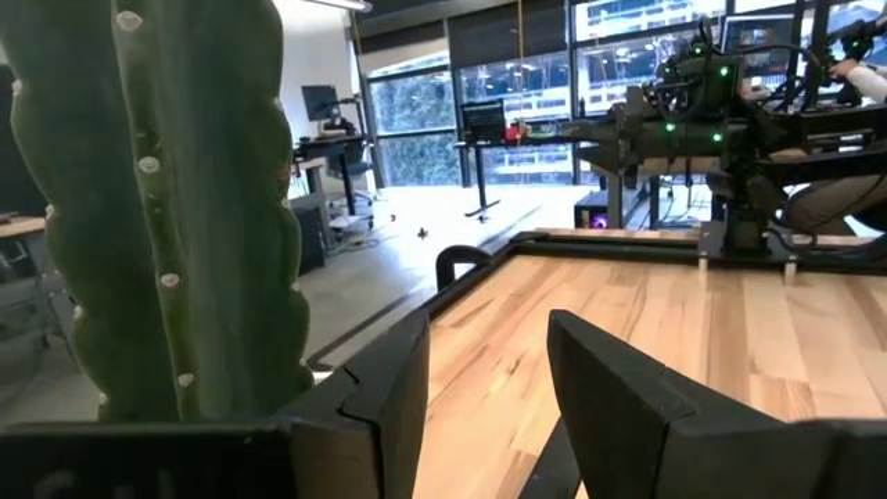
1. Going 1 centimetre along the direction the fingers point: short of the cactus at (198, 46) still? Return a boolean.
True
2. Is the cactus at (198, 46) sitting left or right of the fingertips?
Left.
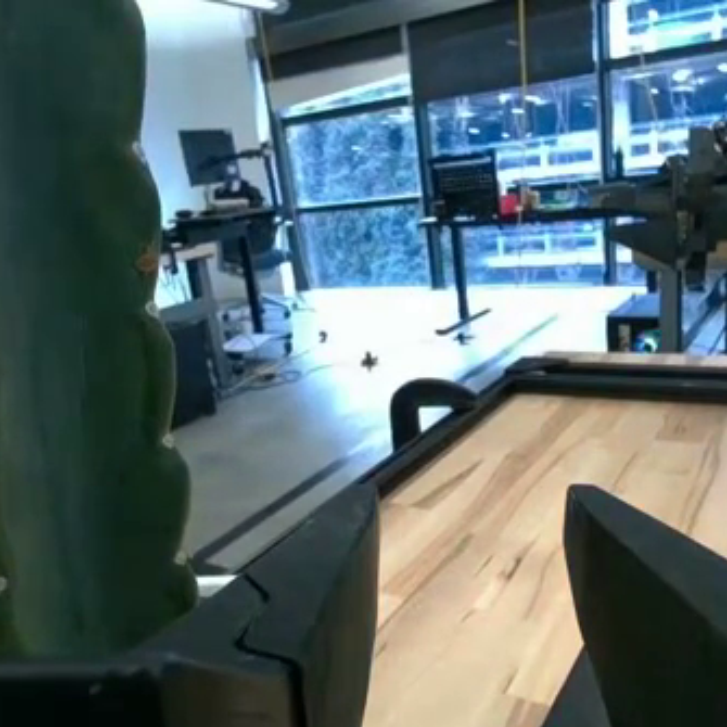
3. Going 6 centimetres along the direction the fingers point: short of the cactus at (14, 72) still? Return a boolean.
False
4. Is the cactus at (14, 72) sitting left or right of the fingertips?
Left.
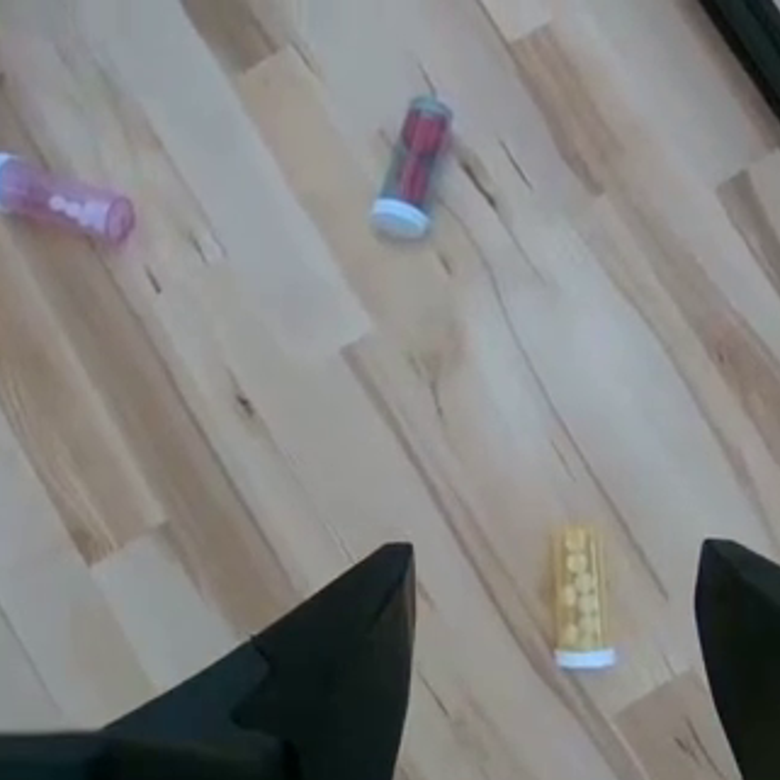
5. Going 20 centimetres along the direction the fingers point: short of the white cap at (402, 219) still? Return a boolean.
True
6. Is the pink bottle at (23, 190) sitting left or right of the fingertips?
Left.
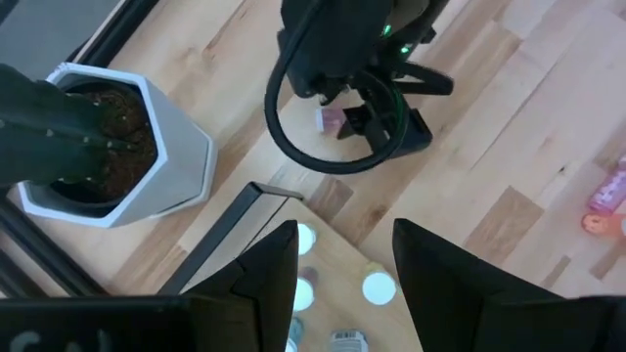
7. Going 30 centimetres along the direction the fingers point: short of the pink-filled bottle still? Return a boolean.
False
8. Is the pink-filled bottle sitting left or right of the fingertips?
Right.
